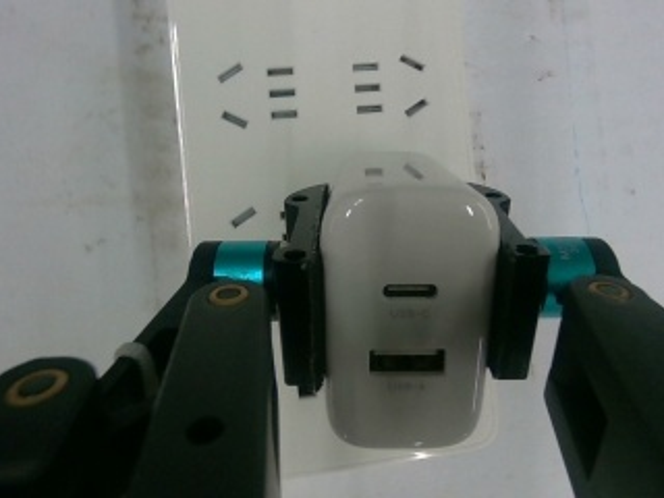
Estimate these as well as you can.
1. Give a pixel on the white USB charger, and its distance along the optical axis in inches.
405,312, 3.4 inches
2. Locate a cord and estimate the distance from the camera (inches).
no cord visible
3. Say the depth of the point at 328,179.
approximately 5.2 inches
